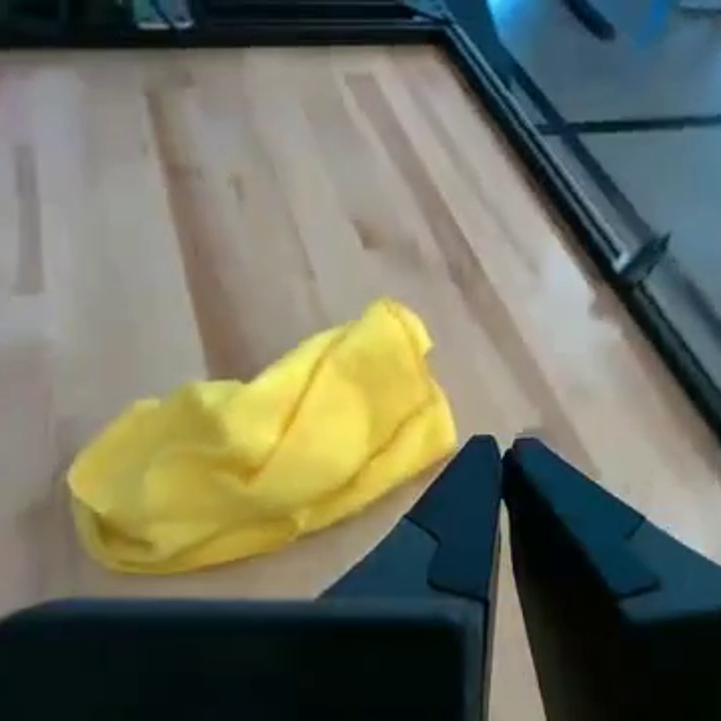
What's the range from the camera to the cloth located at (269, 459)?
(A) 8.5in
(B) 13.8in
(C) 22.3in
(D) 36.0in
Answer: B
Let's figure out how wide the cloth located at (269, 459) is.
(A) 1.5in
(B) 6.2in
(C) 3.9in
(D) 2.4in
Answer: C
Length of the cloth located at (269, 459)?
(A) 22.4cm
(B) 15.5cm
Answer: A
